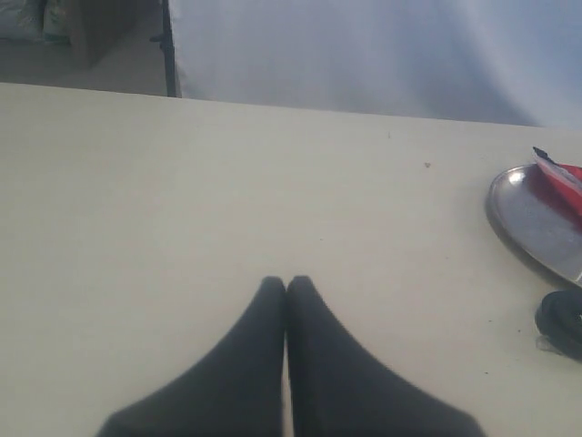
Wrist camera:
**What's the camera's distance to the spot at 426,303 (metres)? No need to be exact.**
0.36 m.

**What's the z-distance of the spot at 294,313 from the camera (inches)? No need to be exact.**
4 in.

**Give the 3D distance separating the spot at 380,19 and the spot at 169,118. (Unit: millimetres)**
484 mm.

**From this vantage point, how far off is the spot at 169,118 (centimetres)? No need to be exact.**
57 cm.

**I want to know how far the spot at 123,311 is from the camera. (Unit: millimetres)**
317 mm.

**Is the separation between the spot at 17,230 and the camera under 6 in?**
No.

